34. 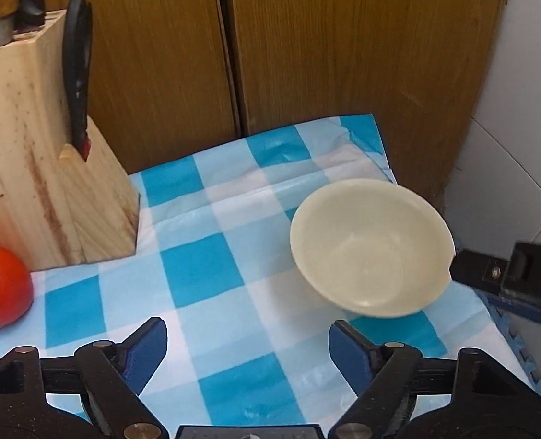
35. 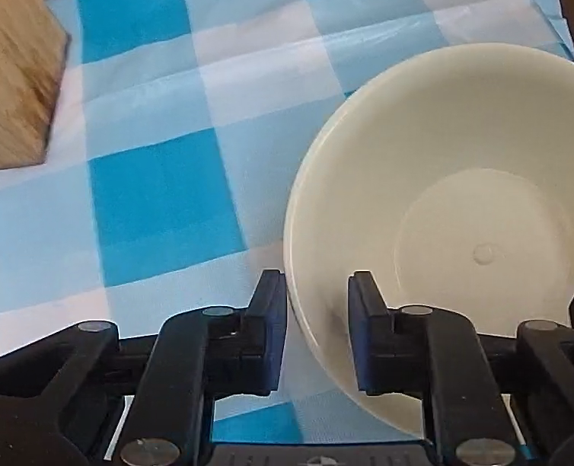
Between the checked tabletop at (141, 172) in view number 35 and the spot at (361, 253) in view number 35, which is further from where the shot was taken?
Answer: checked tabletop at (141, 172) in view number 35
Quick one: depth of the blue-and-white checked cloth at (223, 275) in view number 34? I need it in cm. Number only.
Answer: 27.1
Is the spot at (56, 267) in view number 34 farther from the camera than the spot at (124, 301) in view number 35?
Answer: yes
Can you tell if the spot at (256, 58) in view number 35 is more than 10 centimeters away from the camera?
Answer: yes
